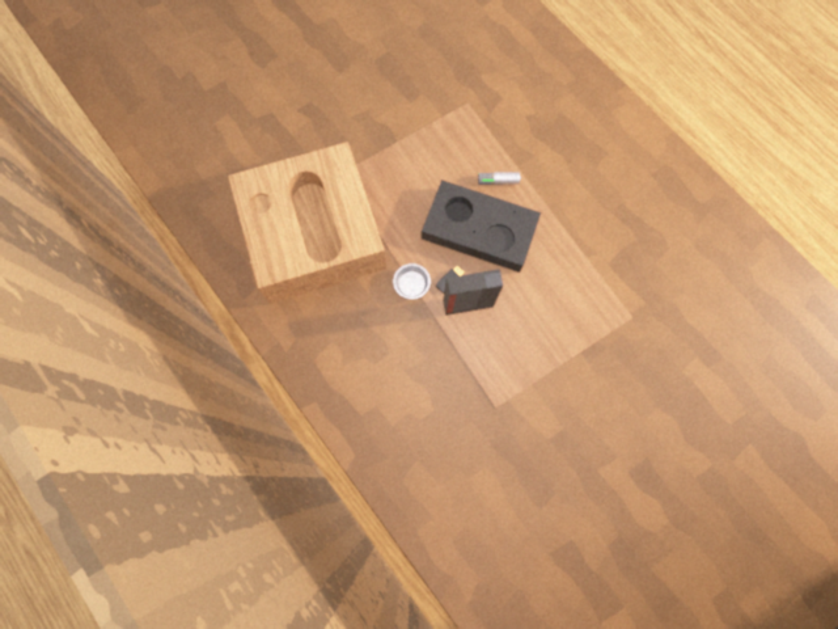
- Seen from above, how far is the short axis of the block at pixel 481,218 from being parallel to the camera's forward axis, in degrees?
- approximately 20 deg
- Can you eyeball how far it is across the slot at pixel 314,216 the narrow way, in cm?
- approximately 5.0 centimeters
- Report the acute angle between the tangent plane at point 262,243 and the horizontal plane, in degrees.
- approximately 0 deg
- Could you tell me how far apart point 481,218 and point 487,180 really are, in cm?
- approximately 7.6 centimeters
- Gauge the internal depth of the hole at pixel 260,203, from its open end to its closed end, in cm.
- approximately 0.7 centimeters
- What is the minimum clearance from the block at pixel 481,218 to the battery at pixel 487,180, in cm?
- approximately 2.5 centimeters
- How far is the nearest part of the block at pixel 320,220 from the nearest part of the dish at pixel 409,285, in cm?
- approximately 1.9 centimeters
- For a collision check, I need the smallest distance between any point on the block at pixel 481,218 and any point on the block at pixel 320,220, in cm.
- approximately 6.5 centimeters
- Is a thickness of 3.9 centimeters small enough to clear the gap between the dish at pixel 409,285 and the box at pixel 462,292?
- no
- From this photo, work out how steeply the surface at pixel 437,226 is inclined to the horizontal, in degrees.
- approximately 0 deg
